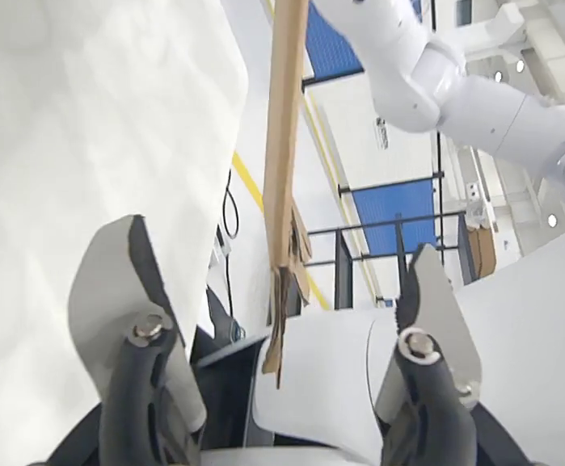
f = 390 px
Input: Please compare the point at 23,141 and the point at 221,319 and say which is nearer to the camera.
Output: In the depth comparison of the point at 23,141 and the point at 221,319, the closer one is the point at 23,141.
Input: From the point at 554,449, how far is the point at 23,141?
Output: The point at 554,449 and the point at 23,141 sit about 49.2 centimetres from each other.
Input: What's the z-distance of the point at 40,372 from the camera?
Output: In camera coordinates, the point at 40,372 has a depth of 23.1 centimetres.
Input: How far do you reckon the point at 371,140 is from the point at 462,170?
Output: In the real scene, the point at 371,140 and the point at 462,170 are separated by 142.0 centimetres, point to point.
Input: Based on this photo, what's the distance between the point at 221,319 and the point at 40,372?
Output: In the real scene, the point at 221,319 and the point at 40,372 are separated by 73.0 centimetres, point to point.
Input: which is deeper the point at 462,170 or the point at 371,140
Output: Out of the point at 462,170 and the point at 371,140, the one further from the camera is the point at 462,170.
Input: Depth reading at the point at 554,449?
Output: The point at 554,449 is at a depth of 32.8 centimetres.
